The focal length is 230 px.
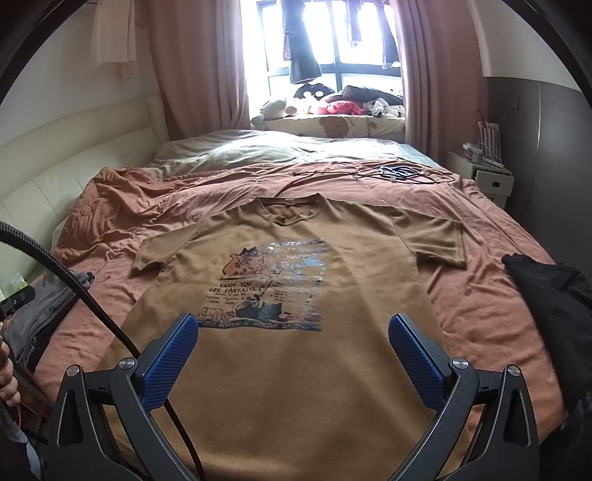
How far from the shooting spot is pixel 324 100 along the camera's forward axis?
1726 mm

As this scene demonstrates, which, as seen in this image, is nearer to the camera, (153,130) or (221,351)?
(221,351)

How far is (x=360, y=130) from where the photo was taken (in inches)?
61.60

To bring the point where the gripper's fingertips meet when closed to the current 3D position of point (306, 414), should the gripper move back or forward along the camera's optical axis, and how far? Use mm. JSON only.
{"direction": "forward", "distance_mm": 78}

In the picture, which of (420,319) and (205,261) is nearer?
(420,319)

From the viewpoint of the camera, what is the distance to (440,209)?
565 mm

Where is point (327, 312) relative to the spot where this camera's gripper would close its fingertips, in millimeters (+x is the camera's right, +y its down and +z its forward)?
(47, 56, 203)

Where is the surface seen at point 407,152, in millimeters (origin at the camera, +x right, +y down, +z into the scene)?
(679, -578, 1199)

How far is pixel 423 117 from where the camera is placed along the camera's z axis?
1.321 metres

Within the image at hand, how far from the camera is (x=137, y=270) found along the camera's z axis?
47.8 centimetres

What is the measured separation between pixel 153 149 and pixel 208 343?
174.8cm

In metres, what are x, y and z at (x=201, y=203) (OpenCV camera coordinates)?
(-0.328, -0.162, 0.766)

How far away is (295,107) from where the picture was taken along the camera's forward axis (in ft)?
4.946

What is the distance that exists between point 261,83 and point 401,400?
2.832 m

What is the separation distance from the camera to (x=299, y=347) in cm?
28.6

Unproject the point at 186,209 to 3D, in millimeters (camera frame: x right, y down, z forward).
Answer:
(-378, -138, 750)

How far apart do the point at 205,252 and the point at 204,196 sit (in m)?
0.362

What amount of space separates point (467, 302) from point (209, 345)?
0.415 metres

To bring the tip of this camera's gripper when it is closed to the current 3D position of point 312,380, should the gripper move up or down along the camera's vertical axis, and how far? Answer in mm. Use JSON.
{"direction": "down", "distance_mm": 117}

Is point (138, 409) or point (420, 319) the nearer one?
point (138, 409)

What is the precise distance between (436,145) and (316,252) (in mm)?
1608

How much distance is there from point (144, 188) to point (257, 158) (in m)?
0.559

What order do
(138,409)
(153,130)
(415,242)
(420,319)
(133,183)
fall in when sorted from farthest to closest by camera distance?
(153,130) > (133,183) > (415,242) > (420,319) > (138,409)

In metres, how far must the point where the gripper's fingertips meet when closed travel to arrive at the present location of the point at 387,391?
0.184

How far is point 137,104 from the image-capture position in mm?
1250

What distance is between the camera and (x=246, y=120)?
1534mm

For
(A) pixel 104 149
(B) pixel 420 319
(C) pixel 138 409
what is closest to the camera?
(C) pixel 138 409
